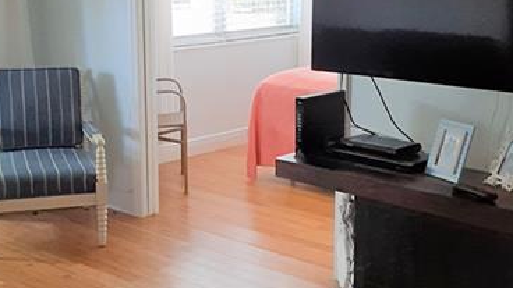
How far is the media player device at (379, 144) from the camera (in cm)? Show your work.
Endpoints: (341, 139), (420, 151)
Physical size ~ 34.0 cm
Apparent size = sqrt((420 - 341)**2 + (151 - 139)**2) = 80 px
Focal length ~ 830 px
Distance from the camera = focal length * physical size / apparent size = 830 * 34.0 / 80 = 352.8 cm
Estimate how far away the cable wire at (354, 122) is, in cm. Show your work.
Endpoints: (341, 92), (373, 135)
Physical size ~ 23.9 cm
Apparent size = sqrt((373 - 341)**2 + (135 - 92)**2) = 54 px
Distance from the camera = focal length * physical size / apparent size = 830 * 23.9 / 54 = 367.4 cm
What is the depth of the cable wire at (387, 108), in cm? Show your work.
Endpoints: (370, 76), (413, 143)
Physical size ~ 34.2 cm
Apparent size = sqrt((413 - 370)**2 + (143 - 76)**2) = 80 px
Distance from the camera = focal length * physical size / apparent size = 830 * 34.2 / 80 = 354.8 cm
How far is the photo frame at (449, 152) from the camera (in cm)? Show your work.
Endpoints: (458, 121), (441, 181)
Physical size ~ 24.4 cm
Apparent size = sqrt((458 - 441)**2 + (181 - 121)**2) = 62 px
Distance from the camera = focal length * physical size / apparent size = 830 * 24.4 / 62 = 326.6 cm
